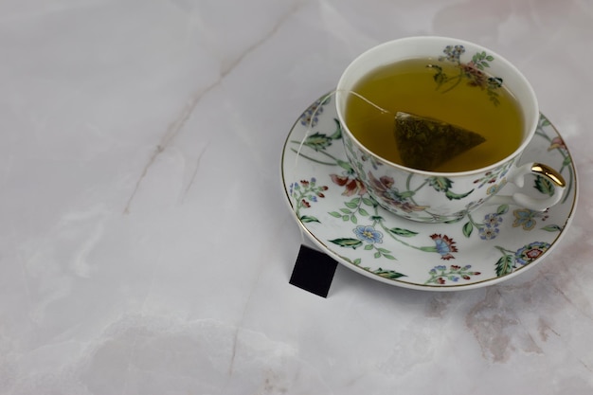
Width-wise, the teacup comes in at 4 inches.
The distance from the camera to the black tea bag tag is 19 inches.
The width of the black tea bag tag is 1 inch.
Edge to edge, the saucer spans 5 inches.
